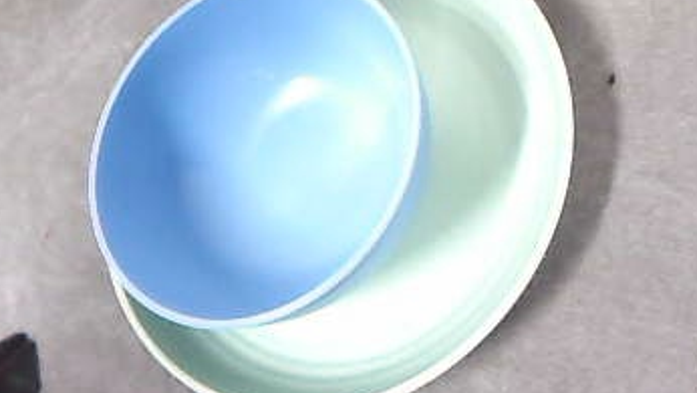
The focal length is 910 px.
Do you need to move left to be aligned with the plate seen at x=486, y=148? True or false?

False

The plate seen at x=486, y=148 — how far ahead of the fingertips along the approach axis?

The along-axis distance from the fingertips to the plate seen at x=486, y=148 works out to 22 cm.

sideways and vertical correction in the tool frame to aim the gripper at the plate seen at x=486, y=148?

Aligning the claw with the plate seen at x=486, y=148 in the end effector's frame takes 4 cm to the right and 6 cm down.

